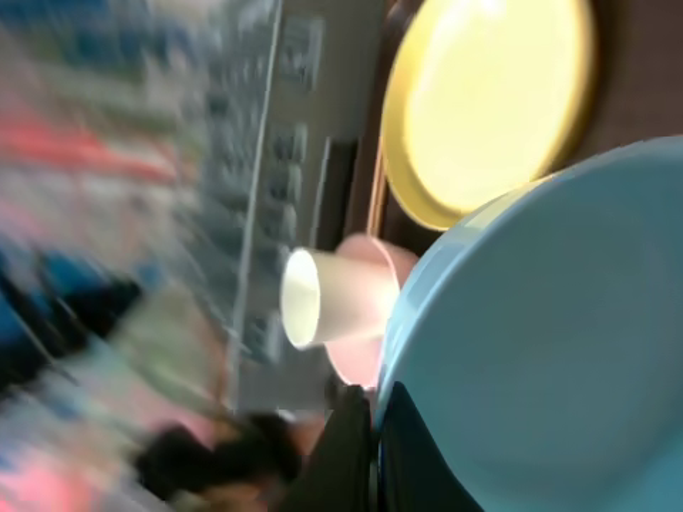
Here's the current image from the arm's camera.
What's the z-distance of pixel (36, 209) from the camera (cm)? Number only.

97.4

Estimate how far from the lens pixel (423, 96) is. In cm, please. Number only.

35.9

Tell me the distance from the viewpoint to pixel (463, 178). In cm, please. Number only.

32.1

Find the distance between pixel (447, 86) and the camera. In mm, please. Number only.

333

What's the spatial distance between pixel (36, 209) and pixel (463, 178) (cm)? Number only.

96.6

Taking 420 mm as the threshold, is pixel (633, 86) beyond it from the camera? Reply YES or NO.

NO

